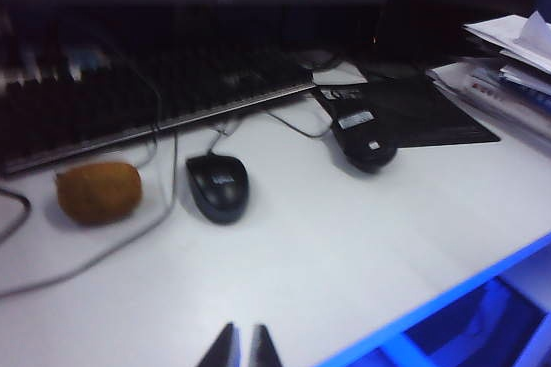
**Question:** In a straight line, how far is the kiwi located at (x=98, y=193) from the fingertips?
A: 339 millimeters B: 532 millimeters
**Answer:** A

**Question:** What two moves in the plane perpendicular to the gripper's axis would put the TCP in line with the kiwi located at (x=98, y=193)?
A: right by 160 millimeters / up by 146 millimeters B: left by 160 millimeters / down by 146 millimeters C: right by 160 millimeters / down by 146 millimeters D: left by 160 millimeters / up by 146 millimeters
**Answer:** B

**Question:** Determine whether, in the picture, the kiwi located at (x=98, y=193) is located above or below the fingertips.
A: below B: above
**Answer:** B

